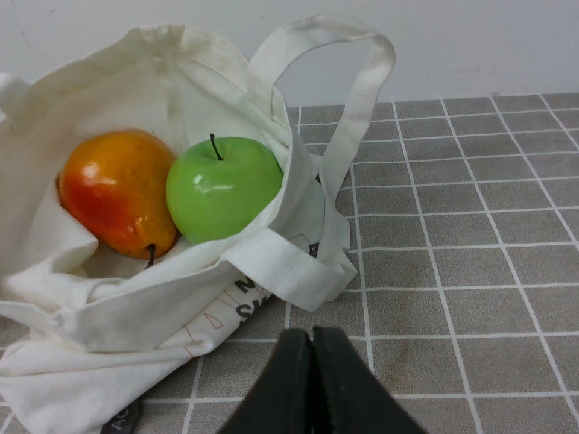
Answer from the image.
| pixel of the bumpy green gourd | not in frame |
| can see the blushed fruit | yep |
| depth to the bag at pixel (76, 313) | 25 centimetres |
